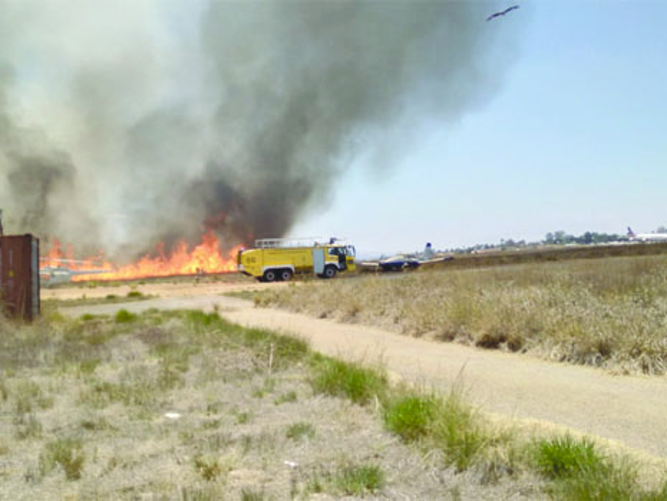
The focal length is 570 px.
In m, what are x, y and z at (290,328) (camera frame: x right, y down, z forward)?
(-1.06, 1.89, 13.95)

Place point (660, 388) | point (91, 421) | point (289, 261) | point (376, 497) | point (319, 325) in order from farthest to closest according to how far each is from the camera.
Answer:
point (289, 261) → point (319, 325) → point (660, 388) → point (91, 421) → point (376, 497)

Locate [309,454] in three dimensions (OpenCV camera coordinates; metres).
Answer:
(-0.21, 1.70, 4.78)

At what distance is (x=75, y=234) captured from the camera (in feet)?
195

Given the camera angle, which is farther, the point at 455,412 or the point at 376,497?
the point at 455,412

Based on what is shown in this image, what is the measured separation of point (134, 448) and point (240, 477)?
4.07 ft

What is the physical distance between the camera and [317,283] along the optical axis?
23.2m

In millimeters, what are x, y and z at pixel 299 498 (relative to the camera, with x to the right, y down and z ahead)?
(-233, 1661, 3829)

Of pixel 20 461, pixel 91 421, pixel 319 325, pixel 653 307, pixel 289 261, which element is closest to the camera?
pixel 20 461

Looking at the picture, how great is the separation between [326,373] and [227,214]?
6051 centimetres

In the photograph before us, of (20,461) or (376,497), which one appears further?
(20,461)

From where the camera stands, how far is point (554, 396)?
6711 mm

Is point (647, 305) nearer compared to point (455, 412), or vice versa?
point (455, 412)

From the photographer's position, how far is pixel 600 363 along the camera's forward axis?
835 centimetres

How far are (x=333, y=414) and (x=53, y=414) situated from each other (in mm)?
3077

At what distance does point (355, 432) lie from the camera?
17.5 feet

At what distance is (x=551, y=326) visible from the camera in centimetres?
960

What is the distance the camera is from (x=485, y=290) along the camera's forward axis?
46.8ft

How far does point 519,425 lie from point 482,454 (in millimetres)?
1080

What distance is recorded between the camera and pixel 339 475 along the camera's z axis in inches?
166

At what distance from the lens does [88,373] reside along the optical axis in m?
8.15

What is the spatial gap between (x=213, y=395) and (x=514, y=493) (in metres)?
4.01

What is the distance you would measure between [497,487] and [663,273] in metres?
12.4
